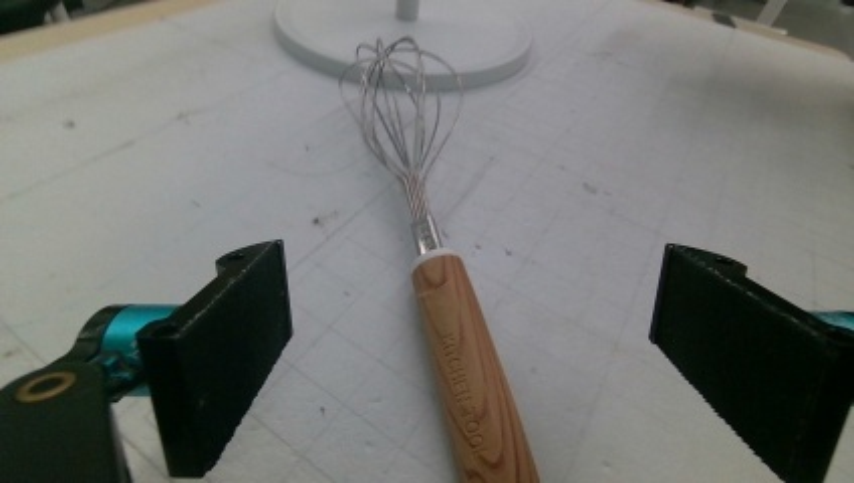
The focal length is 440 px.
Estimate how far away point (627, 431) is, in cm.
15.0
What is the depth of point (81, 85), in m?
0.262
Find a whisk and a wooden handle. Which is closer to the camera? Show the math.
Whisk: at (399, 109), depth ~ 28.1 cm
Wooden handle: at (482, 415), depth ~ 13.2 cm
Comparison: 13.2 < 28.1
Closer: wooden handle
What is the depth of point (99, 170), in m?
0.212
